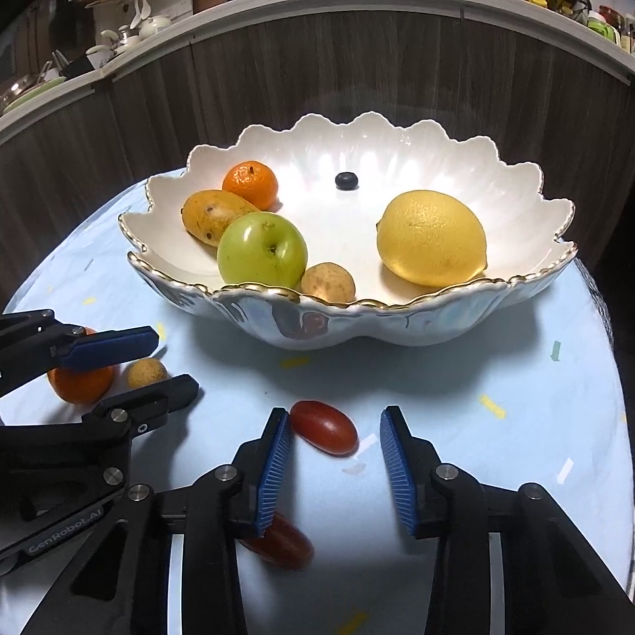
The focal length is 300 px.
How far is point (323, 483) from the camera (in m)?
0.110
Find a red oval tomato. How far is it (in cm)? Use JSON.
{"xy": [324, 428], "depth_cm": 11.4}
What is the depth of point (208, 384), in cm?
14.2
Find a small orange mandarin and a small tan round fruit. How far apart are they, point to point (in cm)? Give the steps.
Small orange mandarin: pixel (250, 184), depth: about 20.4 cm
Small tan round fruit: pixel (327, 283), depth: about 14.4 cm
Offset in the image plane: about 11.0 cm
Depth offset = 20.4 - 14.4 = 6.0 cm
Straight-line distance = sqrt(offset in the image plane^2 + depth offset^2) = sqrt(11.0^2 + 6.0^2) = 12.5 cm
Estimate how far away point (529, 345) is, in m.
0.142
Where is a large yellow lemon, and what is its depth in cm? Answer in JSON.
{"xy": [430, 238], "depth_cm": 13.2}
